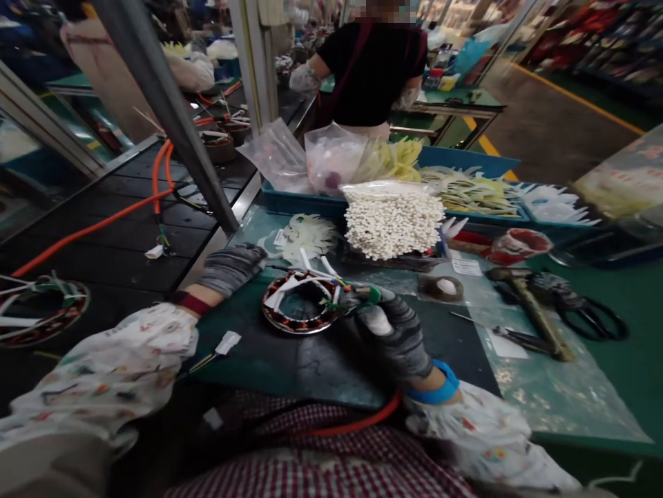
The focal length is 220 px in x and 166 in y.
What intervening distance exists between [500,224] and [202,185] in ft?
1.973

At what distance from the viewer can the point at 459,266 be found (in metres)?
0.505

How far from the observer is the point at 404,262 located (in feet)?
1.476

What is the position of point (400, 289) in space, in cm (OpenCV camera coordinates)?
(13.0, 10.6, 44.2)

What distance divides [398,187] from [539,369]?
44.8 cm

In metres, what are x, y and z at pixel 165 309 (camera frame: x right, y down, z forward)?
(-0.227, 0.110, 0.267)

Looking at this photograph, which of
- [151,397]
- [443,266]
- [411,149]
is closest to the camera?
[151,397]

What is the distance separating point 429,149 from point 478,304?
1.512 ft

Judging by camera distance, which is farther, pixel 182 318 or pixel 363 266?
pixel 363 266

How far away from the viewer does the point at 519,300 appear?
459 mm

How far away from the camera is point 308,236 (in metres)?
0.463

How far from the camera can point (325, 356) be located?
13.40 inches

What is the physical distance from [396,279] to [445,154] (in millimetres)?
407

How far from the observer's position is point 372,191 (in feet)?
1.228

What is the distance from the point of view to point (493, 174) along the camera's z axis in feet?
1.907

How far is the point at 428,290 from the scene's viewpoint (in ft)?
1.471

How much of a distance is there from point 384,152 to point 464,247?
0.317 meters

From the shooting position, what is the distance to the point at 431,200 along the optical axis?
14.73 inches

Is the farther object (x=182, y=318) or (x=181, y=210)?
(x=181, y=210)

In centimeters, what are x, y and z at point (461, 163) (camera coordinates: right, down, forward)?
(30.0, -26.6, 55.8)

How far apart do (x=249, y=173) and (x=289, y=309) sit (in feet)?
1.714

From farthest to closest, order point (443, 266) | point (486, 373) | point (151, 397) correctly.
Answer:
point (443, 266) → point (486, 373) → point (151, 397)
